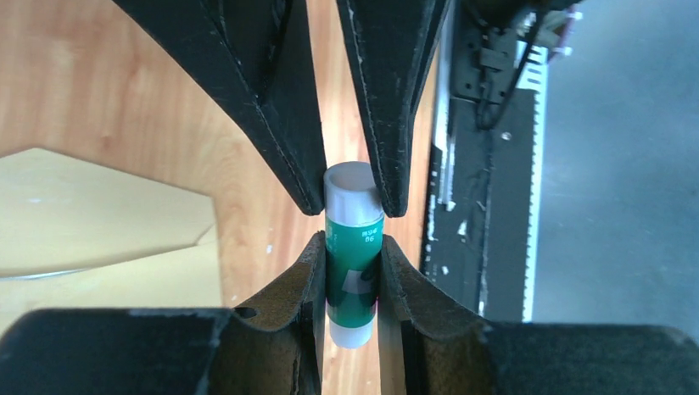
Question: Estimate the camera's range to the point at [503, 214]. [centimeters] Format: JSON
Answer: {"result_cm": 36.8}

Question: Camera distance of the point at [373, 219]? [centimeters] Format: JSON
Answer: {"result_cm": 11.1}

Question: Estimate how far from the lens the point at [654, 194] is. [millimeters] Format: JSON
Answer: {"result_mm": 439}

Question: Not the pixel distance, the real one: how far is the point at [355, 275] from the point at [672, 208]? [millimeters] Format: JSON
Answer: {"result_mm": 522}

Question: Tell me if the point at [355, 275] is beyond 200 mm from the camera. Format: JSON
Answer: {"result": false}

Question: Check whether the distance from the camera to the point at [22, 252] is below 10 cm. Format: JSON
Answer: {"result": false}

